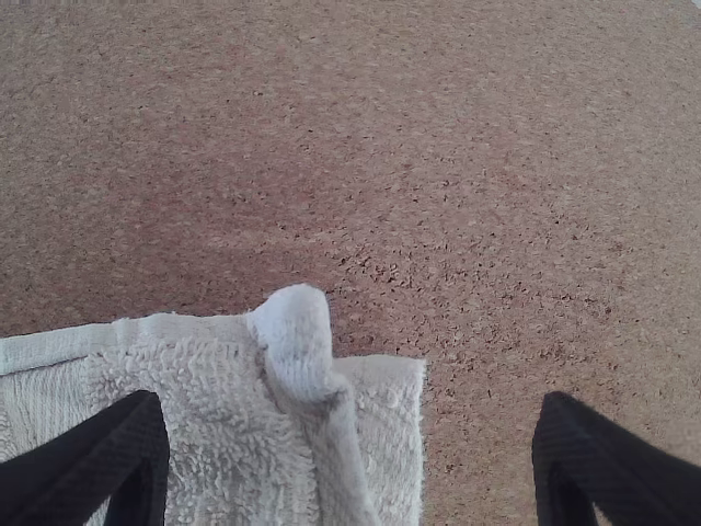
### Which has more distance from the camera: the point at (669,498) or the point at (410,501)?
The point at (410,501).

### How far is the point at (141,313) away from the point at (478,56)? Roughly is fine. Don't use digits.
Eleven centimetres.

### Identify the one closer to the camera: the point at (148,458) or the point at (141,313).
The point at (148,458).

### the camera and the point at (89,356) less than 7 centimetres apart? Reply YES or NO.
NO.

